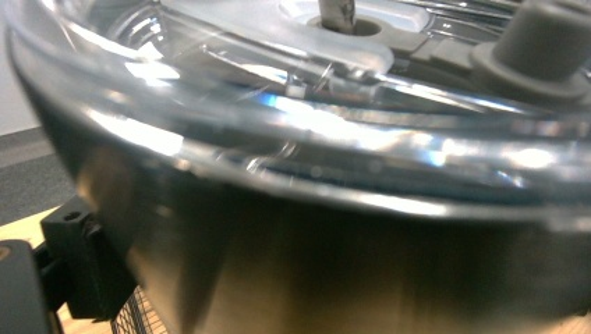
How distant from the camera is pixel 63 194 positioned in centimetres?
126.0

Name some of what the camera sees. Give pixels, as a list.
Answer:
- round steel pot [349,244]

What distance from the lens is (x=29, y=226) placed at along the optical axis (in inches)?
14.67
